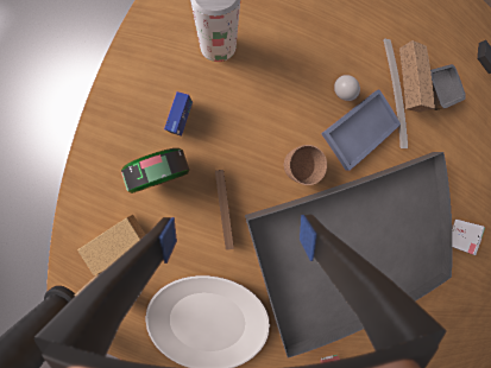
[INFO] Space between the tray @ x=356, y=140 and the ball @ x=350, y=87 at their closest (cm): 1.3
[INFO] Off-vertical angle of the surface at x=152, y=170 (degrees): 78
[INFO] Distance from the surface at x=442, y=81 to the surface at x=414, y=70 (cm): 11.6
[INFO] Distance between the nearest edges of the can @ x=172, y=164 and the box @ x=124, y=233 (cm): 4.2
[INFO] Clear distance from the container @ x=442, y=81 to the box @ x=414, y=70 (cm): 1.4
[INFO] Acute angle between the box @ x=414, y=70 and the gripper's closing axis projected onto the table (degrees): 87
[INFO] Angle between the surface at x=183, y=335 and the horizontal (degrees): 1
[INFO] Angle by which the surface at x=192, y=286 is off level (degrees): 24
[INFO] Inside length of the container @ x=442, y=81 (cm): 8.8
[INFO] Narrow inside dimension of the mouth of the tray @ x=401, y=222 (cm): 25.7
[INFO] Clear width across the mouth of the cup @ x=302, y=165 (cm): 5.0
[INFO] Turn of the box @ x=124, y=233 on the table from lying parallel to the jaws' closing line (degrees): 30
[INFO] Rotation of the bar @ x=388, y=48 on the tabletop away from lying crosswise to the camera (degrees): 86
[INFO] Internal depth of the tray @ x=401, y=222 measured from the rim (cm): 3.0
